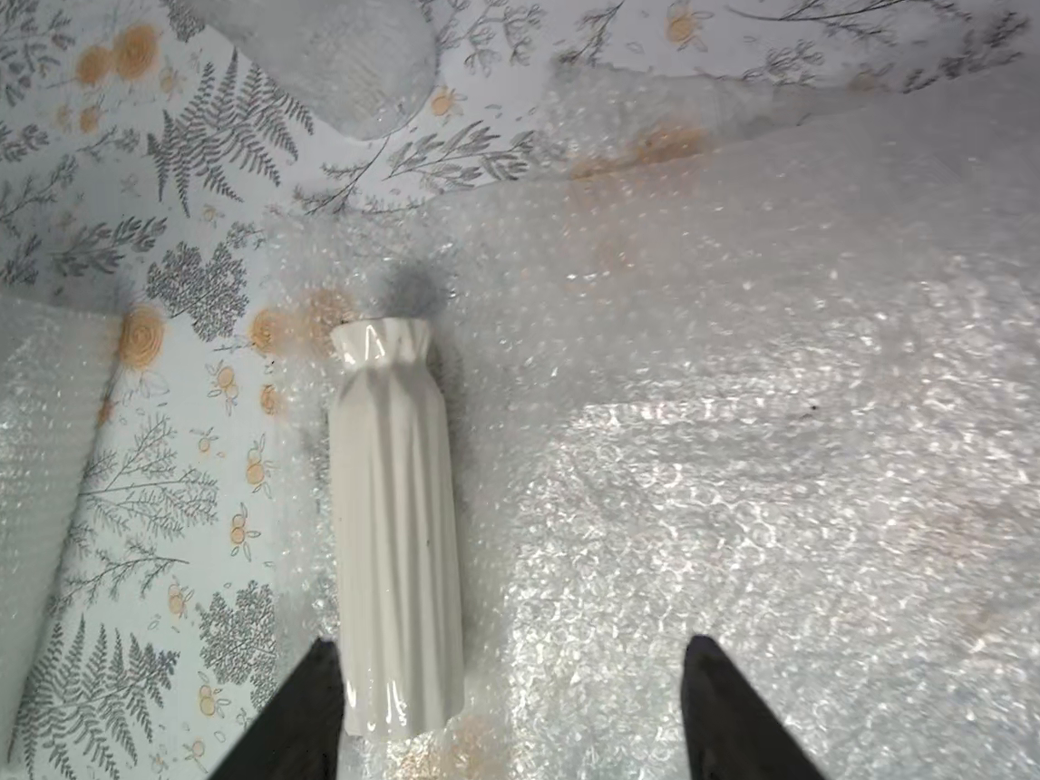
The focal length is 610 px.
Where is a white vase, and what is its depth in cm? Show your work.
Position in the image: (391, 486)
Endpoints: (334, 532), (454, 525)
Size in the image = √((454 − 334)² + (532 − 525)²) = 120 px
True size ≈ 5.8 cm
Distance from the camera = focal length × true size ÷ size in the image = 610 × 5.8 ÷ 120 = 29.5 cm
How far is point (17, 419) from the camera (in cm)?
36.1
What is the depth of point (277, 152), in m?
0.40
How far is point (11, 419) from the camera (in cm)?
36.0
